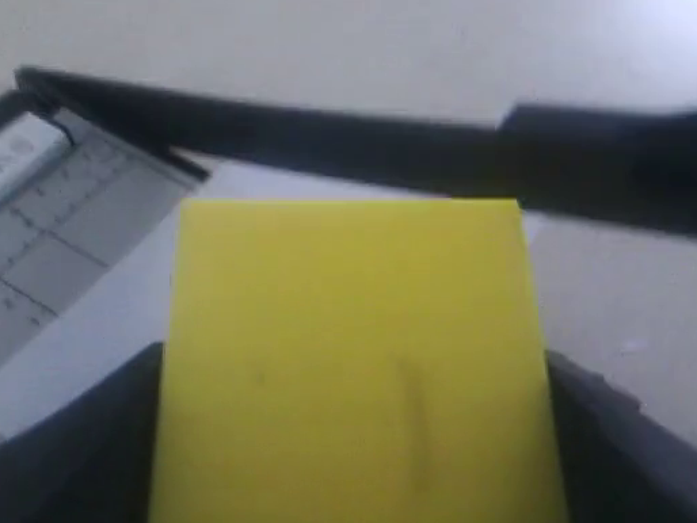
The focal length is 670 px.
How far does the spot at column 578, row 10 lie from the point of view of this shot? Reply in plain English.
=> It's roughly 35.7 cm from the lens.
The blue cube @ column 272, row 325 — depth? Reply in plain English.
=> I can't spot any blue cube.
